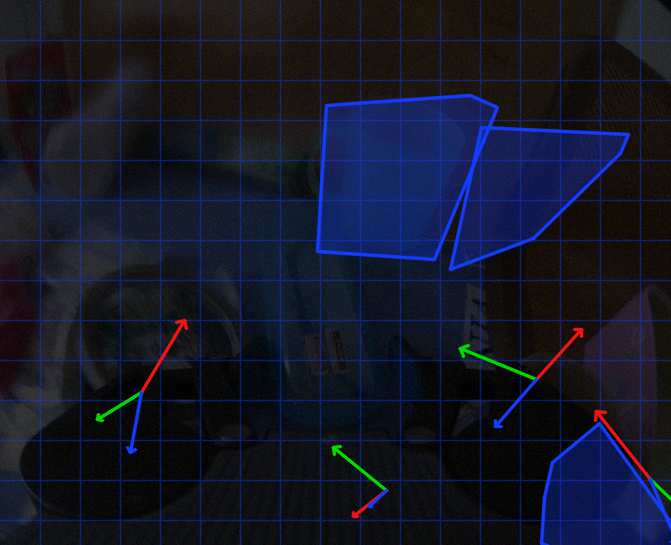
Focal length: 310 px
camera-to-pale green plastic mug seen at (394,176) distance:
20.7 cm.
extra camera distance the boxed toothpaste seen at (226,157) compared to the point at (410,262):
5.1 cm.
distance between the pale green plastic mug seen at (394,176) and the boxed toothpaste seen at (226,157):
17.7 cm.
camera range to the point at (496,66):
19.6 cm.
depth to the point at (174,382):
7.7 cm.
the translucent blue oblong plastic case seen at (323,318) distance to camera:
19.6 cm.
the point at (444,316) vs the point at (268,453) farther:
The point at (444,316).
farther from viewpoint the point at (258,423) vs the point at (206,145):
The point at (206,145).
